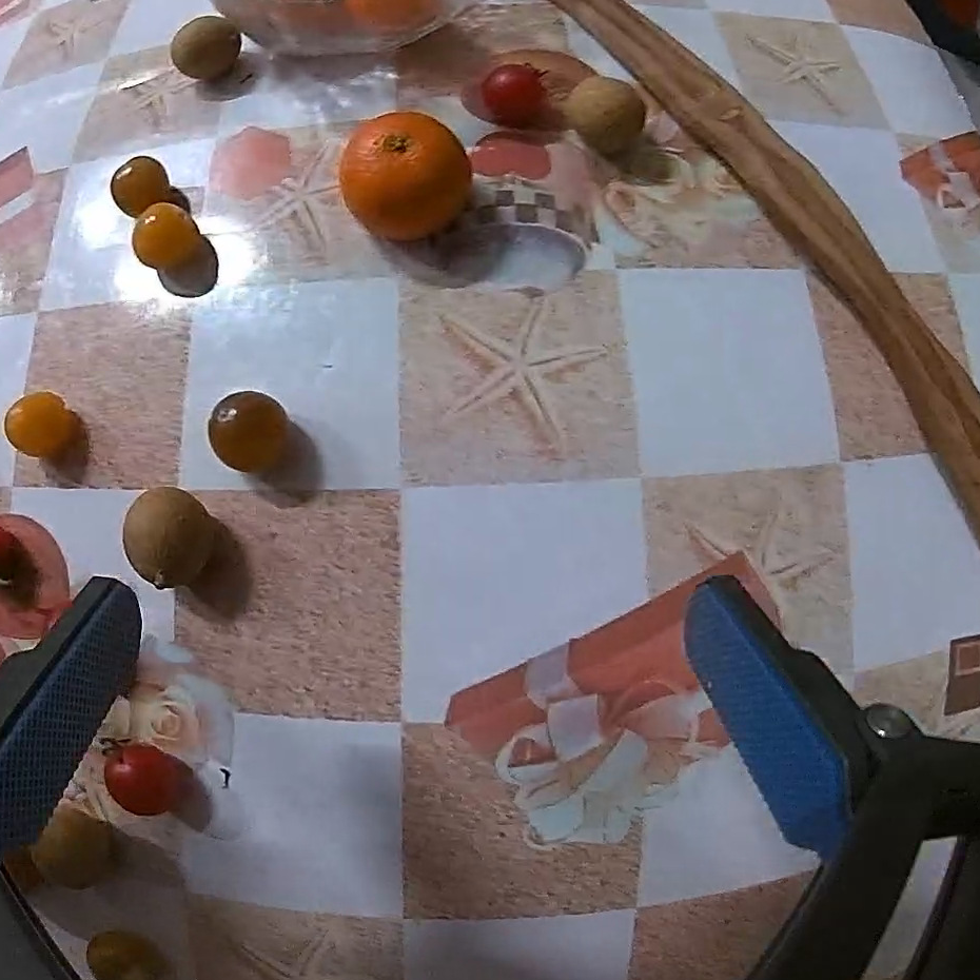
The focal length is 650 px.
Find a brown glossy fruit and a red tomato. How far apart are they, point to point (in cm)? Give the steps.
Brown glossy fruit: at (247, 424), depth ≈ 16.5 cm
Red tomato: at (148, 780), depth ≈ 14.1 cm
Difference across the image ≈ 9.9 cm
Depth difference = 16.5 − 14.1 = 2.4 cm
Straight-line distance = √(difference across the image² + depth difference²) = √(9.9² + 2.4²) = 10.2 cm
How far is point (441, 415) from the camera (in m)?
0.179
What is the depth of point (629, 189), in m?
0.193
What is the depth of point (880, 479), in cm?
15.8
